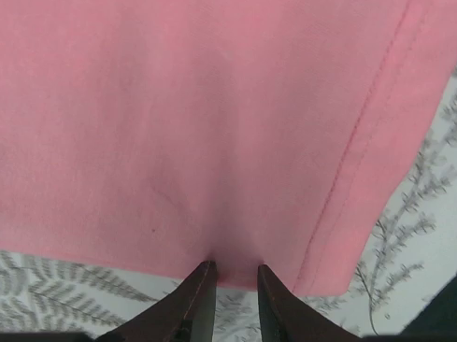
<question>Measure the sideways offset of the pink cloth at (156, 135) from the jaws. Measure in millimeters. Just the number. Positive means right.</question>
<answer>-25</answer>
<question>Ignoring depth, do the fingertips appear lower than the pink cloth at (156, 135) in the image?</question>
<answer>yes</answer>
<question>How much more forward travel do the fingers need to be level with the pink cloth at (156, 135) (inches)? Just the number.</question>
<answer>0.6</answer>
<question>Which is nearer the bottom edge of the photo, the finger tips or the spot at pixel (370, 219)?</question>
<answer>the finger tips</answer>
